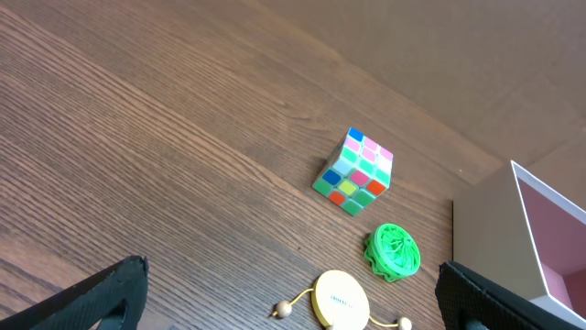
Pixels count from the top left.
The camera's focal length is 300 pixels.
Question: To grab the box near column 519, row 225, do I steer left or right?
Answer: Right.

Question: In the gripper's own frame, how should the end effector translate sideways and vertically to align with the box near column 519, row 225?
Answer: 21.8 centimeters right, 10.5 centimeters down.

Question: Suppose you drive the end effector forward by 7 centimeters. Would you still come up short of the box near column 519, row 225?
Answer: Yes.

